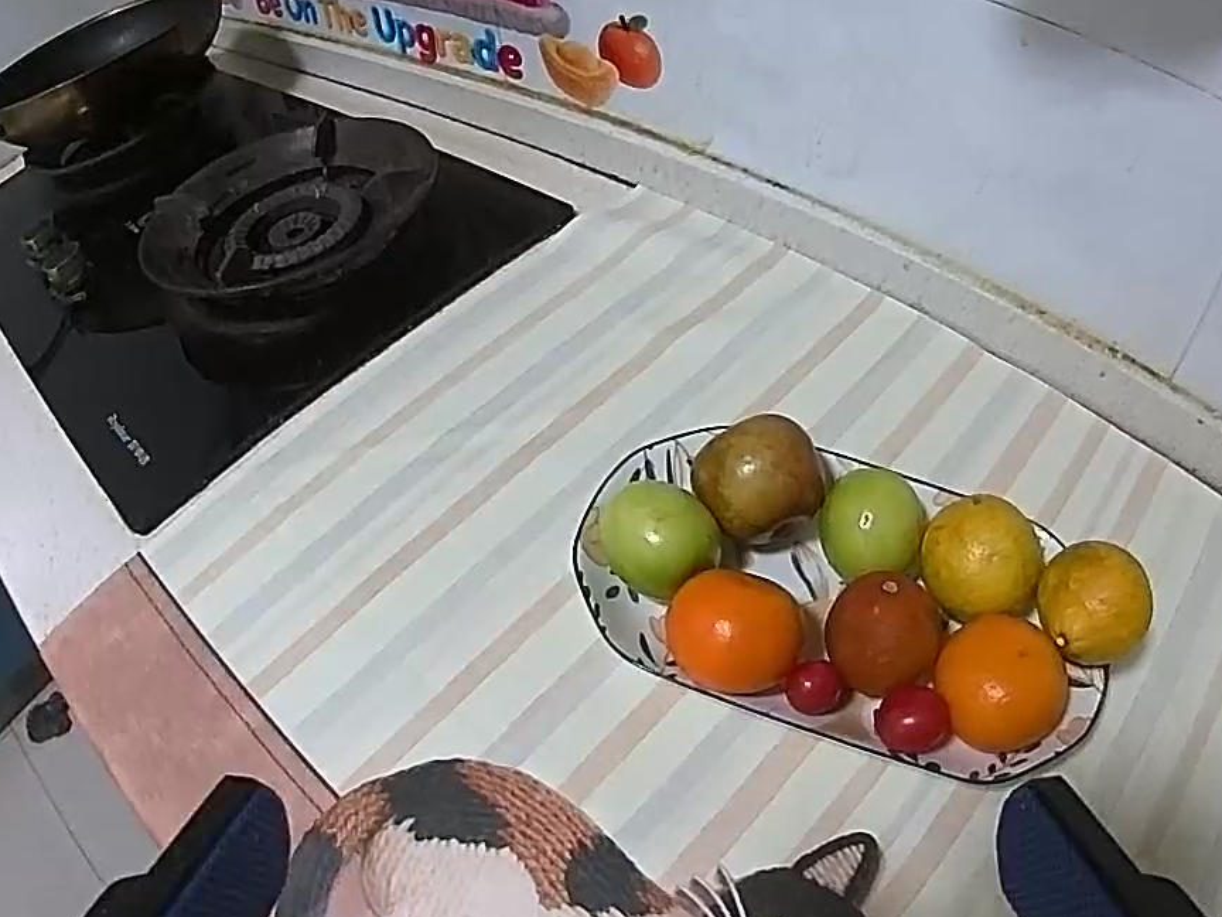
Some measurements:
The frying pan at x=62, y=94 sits 62.8 centimetres from the camera.
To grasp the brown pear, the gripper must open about 6.0 centimetres.
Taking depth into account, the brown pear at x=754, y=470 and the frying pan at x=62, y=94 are 76.2 centimetres apart.
